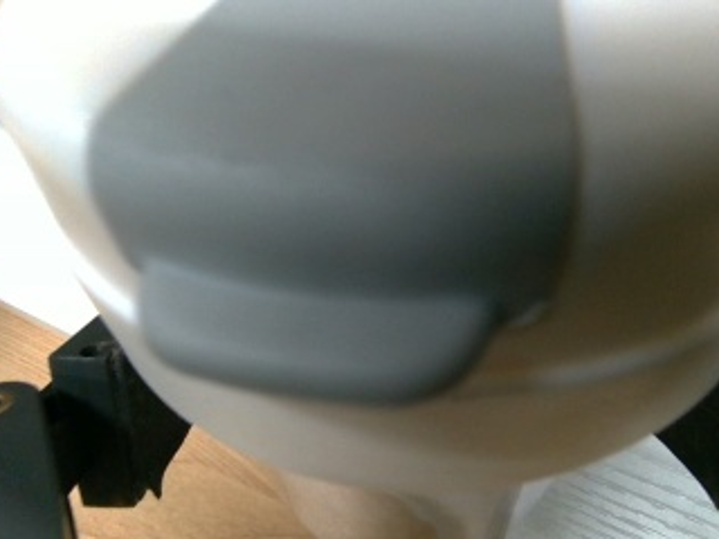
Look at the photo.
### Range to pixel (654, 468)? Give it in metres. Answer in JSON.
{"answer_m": 0.122}

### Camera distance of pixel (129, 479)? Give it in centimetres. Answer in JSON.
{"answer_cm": 7.1}

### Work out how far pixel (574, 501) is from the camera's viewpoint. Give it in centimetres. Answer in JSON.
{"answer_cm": 11.9}

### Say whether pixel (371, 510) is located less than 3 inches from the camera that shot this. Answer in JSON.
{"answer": false}

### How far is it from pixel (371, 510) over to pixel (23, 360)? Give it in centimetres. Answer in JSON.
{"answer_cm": 14.5}

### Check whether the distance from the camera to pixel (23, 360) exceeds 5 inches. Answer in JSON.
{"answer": true}

